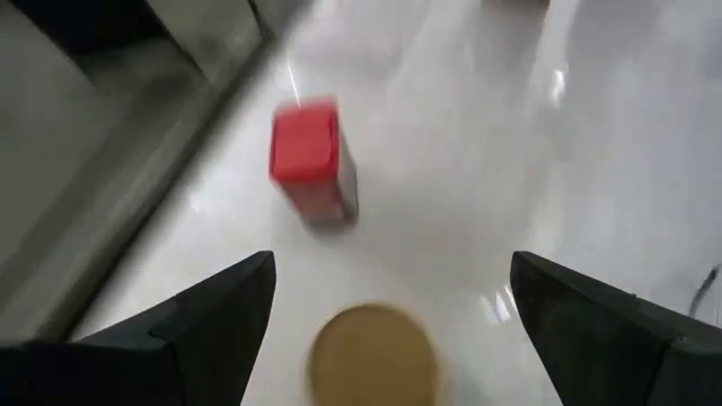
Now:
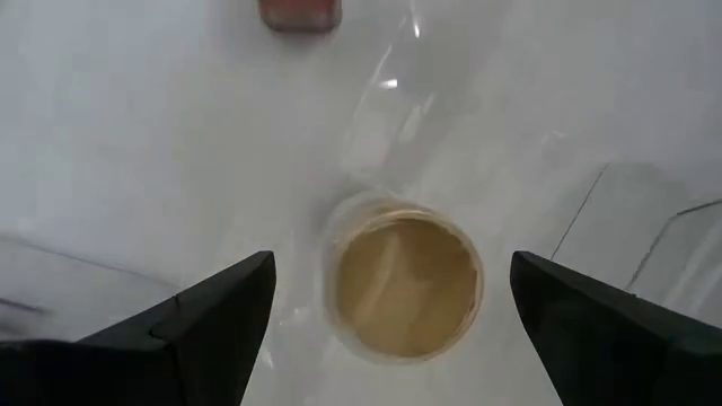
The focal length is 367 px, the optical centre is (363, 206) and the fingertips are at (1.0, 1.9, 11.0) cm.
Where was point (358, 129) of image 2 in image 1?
[379, 293]
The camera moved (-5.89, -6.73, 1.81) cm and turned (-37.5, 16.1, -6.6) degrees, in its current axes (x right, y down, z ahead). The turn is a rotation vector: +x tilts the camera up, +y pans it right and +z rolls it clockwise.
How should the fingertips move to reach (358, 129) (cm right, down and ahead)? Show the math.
Match in image 1: (379, 293)
Lens distortion: small
Corrected for the turn = (379, 293) rotated by (37.5, -16.1, 6.6) degrees = (272, 33)
Shift in y = 33 - 129 = -96 px
Pixels from centre = 33 - 206 = -173 px
Depth = (focal length * move down - pixels from centre * move ahead) / shift = (367 * (-6.73) - (-173) * 1.81) / (-96) = (-2469.91 - (-313.13)) / (-96) = -2156.78 / (-96) = 22.5 cm
Right of the camera = (x - centre x) * depth / focal length = (358 - 363) * 22.5 / 367 = -0.3 cm
Down from the camera = (y - centre y) * depth / focal length = (129 - 206) * 22.5 / 367 = -4.7 cm
Offset = (right, down, depth) - fingertips = (-0.3, -4.7, 22.5) - (1.0, 1.9, 11.0) = (-1.3, -6.6, 11.5) cm
Would closing now pinch that exact spot? no
